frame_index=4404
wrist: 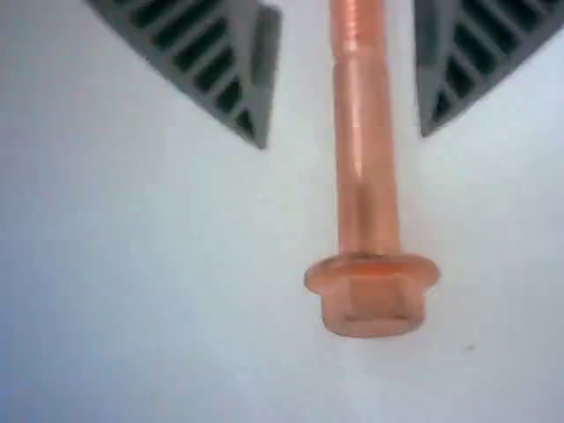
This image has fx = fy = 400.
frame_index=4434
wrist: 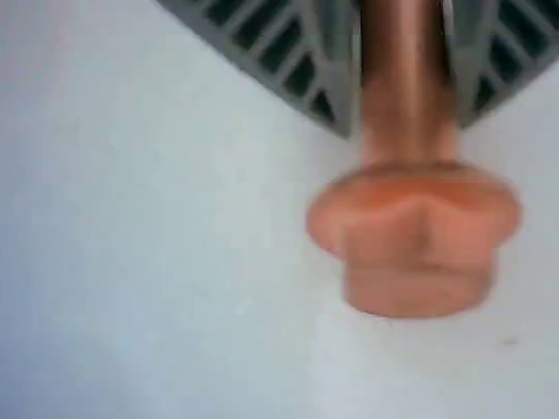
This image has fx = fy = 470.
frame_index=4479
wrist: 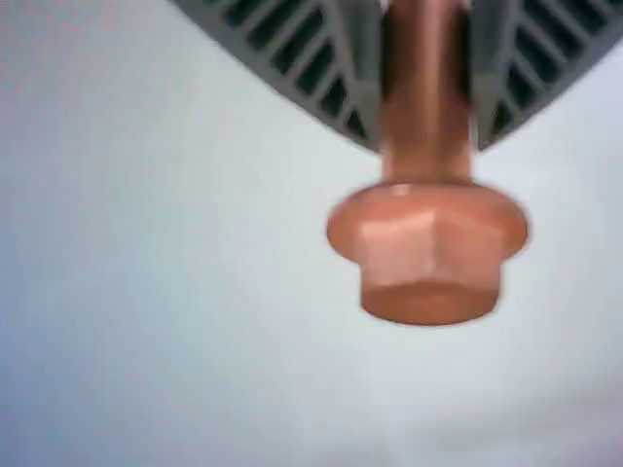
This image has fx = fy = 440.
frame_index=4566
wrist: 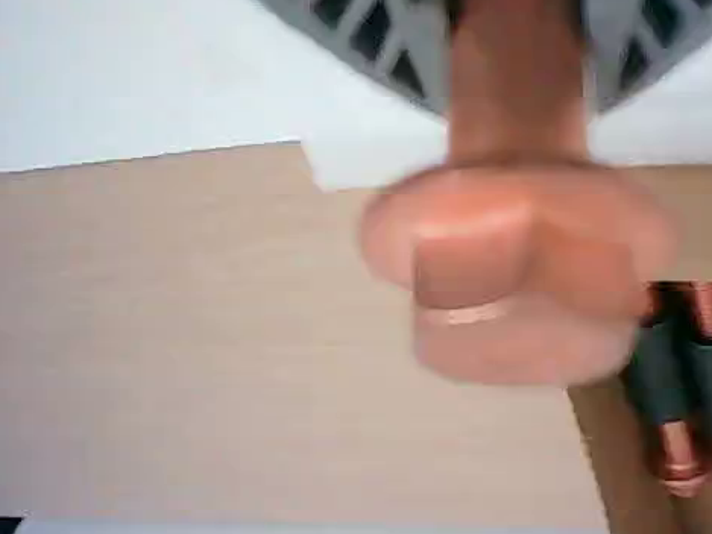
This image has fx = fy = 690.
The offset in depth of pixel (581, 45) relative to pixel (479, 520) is -28.7cm.
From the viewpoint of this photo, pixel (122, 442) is 37.6cm away.
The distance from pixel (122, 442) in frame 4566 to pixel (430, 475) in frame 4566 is 16.7cm.
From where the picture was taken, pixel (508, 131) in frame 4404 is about 13.9cm away.
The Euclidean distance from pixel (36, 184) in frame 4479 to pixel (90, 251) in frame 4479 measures 3.3cm.
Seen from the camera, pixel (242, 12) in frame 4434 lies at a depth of 8.2cm.
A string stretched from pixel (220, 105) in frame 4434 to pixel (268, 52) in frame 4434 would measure 5.4cm.
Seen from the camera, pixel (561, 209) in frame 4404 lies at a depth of 14.8cm.
